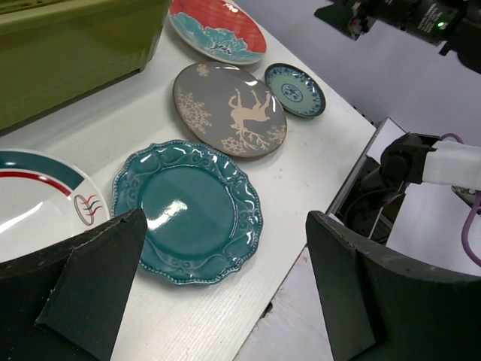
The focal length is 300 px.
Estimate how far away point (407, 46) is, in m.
0.642
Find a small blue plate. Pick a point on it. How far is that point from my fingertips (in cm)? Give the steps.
Where the fingertips would meet: pixel (224, 216), depth ~ 14.9 cm
Small blue plate: pixel (299, 94), depth ~ 65.1 cm
Ahead = object depth - fingertip depth = 65.1 - 14.9 = 50.2 cm
Right of the fingertips ~ 14.8 cm
Down from the fingertips ~ -21.3 cm
Distance = sqrt(ahead**2 + right**2 + down**2) = sqrt(50.2**2 + 14.8**2 + (-21.3)**2) = 56.5 cm
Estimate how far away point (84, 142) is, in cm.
39.6
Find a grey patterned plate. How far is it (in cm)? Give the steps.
Pixel: (228, 107)
Edge pixels: (176, 79), (283, 139)
Apparent size = sqrt((283 - 176)**2 + (139 - 79)**2) = 123 px
True size ~ 21.1 cm
Distance from the camera = focal length * true size / apparent size = 300 * 21.1 / 123 = 51.5 cm
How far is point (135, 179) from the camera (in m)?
0.382
